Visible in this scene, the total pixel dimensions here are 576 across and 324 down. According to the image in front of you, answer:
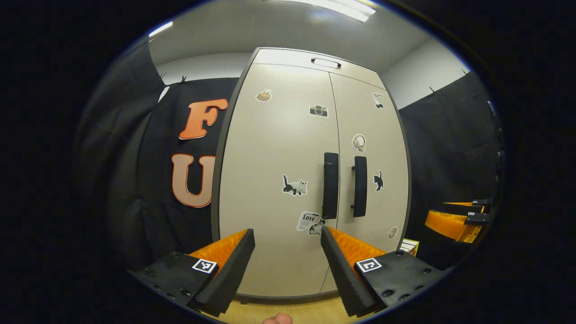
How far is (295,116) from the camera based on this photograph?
0.315m

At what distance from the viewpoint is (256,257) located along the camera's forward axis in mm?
248

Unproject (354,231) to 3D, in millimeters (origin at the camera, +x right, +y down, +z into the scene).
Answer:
(161, 177, 280)

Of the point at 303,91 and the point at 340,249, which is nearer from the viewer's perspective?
the point at 340,249

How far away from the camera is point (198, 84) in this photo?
752 mm

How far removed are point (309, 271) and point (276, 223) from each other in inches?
6.82

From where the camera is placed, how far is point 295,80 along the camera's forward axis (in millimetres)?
342

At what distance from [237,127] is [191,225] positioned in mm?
745

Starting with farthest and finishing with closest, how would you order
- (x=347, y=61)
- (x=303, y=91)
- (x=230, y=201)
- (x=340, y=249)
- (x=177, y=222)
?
(x=177, y=222) → (x=347, y=61) → (x=303, y=91) → (x=230, y=201) → (x=340, y=249)

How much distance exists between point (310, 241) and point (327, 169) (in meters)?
0.179

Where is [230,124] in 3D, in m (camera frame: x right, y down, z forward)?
(-0.125, -0.103, 0.294)

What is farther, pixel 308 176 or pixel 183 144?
pixel 183 144

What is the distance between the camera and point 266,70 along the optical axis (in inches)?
13.54

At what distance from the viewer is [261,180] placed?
27.9 cm

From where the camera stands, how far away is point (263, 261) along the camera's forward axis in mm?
247

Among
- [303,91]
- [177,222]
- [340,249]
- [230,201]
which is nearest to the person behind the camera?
[340,249]

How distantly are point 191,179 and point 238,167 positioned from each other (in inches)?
22.80

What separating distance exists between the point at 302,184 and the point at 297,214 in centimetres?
7.1

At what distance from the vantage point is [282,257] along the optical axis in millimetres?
254

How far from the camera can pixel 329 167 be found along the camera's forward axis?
271 millimetres

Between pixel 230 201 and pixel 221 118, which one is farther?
pixel 221 118

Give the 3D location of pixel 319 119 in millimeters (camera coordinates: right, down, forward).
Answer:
(79, -124, 320)

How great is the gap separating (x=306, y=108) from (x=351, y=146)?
0.493 ft
